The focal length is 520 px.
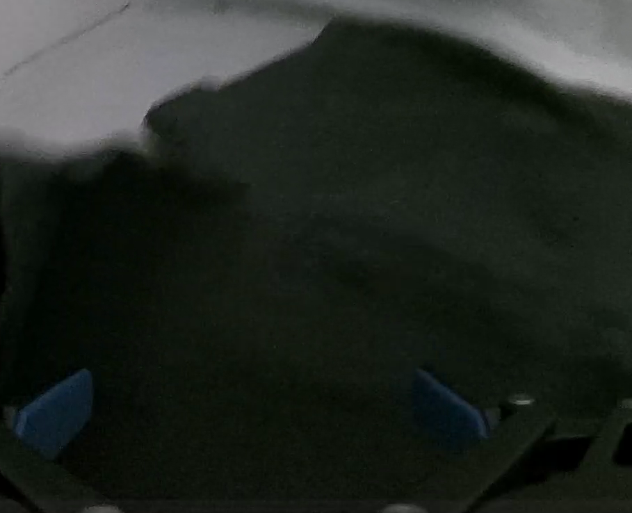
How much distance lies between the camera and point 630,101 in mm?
398

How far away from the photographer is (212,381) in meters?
0.208

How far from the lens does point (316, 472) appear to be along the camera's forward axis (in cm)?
18.2

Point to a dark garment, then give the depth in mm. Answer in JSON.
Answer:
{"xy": [384, 247], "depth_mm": 269}

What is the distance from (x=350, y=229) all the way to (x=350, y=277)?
0.033 metres

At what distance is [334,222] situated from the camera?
280 millimetres

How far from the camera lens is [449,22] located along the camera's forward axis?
43.5cm

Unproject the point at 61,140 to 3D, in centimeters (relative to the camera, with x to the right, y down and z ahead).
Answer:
(-18.5, -8.6, 34.1)

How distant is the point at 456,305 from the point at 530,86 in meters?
0.236

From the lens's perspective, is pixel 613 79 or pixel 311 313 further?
pixel 613 79

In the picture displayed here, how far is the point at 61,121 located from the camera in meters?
0.363

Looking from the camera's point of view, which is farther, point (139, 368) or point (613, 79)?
point (613, 79)

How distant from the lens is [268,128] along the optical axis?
0.346m

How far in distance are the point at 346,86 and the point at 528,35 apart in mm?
187

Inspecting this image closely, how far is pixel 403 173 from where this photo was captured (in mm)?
316

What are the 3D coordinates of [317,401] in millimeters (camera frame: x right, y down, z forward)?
(1, 58, 204)

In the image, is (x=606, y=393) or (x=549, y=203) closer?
(x=606, y=393)

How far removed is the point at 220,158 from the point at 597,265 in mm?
236
